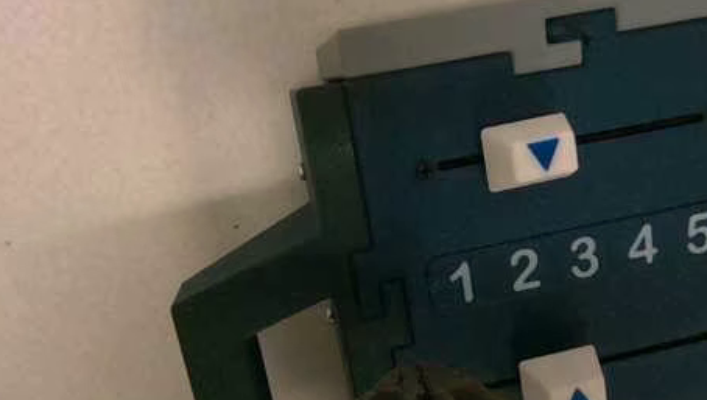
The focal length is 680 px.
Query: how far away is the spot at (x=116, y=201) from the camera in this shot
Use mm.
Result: 232 mm
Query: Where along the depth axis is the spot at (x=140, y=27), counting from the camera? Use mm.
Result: 225 mm
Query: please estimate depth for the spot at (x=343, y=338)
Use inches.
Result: 6.2 in
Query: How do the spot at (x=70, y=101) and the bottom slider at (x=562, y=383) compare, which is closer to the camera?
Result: the bottom slider at (x=562, y=383)
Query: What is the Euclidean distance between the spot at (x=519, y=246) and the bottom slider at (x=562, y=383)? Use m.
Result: 0.033 m
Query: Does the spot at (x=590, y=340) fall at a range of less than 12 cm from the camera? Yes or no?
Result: no
